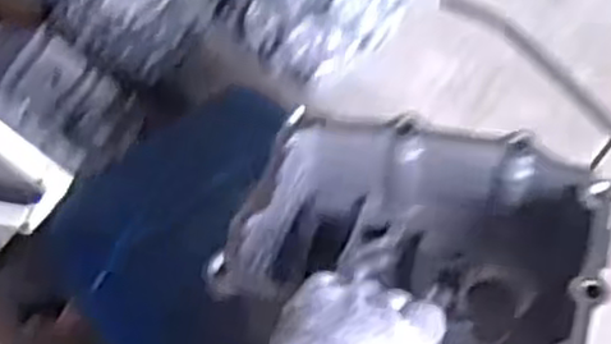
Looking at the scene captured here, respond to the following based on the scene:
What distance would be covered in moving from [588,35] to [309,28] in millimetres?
340

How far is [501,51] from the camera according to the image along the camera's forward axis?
1089 mm

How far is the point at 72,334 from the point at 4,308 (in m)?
0.081

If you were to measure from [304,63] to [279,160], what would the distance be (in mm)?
474

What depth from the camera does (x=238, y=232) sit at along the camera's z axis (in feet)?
1.957

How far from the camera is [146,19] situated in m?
1.085

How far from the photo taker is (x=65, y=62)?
1.123 metres

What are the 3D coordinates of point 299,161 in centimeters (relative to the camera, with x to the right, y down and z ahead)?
(-0.4, -0.7, 64.8)

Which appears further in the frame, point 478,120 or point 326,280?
point 478,120

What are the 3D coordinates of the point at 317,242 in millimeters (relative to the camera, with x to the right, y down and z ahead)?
(9, 54, 710)

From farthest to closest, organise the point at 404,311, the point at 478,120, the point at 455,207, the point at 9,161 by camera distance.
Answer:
the point at 478,120 > the point at 9,161 > the point at 455,207 > the point at 404,311

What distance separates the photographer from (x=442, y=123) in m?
1.100

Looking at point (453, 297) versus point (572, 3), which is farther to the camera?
point (572, 3)

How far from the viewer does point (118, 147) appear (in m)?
1.061

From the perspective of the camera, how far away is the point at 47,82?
1.117 m

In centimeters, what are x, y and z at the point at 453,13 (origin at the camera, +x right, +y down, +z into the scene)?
(17.9, -19.2, 111.6)

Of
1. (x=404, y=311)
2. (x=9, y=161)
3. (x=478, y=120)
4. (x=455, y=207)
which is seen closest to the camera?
(x=404, y=311)

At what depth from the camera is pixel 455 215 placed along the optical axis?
26.41 inches

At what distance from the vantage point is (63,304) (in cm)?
102.2

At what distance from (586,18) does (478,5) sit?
0.131m

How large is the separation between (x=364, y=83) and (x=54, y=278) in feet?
1.387

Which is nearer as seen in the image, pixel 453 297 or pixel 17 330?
pixel 453 297

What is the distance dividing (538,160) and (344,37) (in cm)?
52.6
